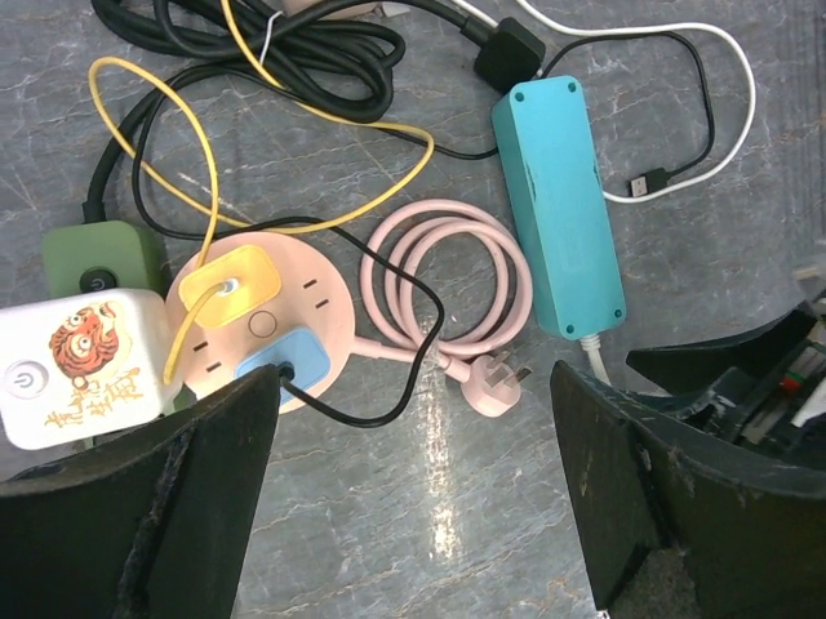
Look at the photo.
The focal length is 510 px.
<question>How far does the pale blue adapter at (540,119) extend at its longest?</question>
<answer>approximately 159 millimeters</answer>
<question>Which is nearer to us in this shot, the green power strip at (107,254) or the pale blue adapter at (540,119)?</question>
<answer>the green power strip</answer>
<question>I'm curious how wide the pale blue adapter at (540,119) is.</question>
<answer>approximately 56 millimeters</answer>
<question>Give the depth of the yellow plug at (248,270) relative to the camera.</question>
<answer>approximately 230 millimeters</answer>
